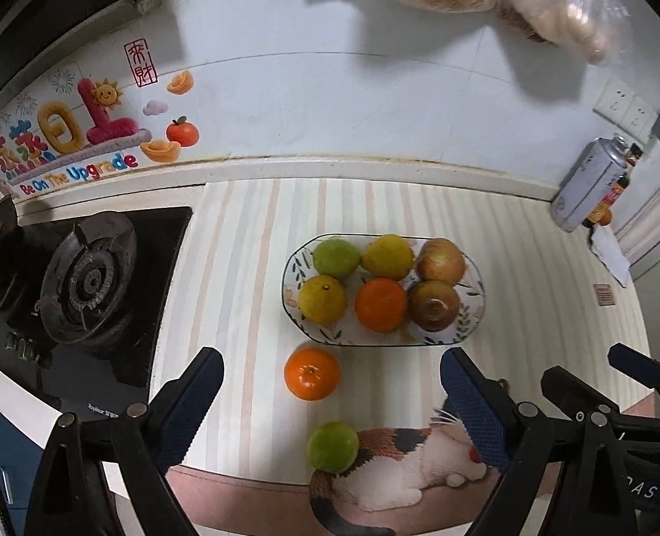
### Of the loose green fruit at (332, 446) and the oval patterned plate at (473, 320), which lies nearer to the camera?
The loose green fruit.

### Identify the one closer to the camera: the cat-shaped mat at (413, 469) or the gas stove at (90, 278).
The cat-shaped mat.

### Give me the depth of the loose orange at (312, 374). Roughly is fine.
30 cm.

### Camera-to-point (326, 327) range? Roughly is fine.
36 cm.

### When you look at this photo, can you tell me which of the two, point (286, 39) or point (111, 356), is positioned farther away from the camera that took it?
Point (111, 356).

